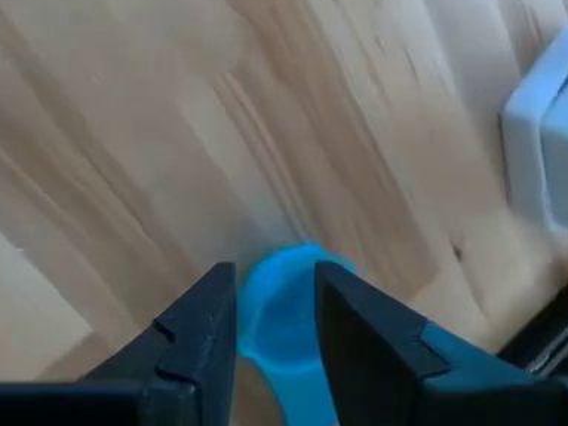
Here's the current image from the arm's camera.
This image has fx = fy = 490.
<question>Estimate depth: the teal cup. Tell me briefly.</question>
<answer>It's roughly 22.7 centimeters from the lens.</answer>
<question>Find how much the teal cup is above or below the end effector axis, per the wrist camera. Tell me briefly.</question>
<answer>That's 9.2 centimeters down, gripper frame.</answer>
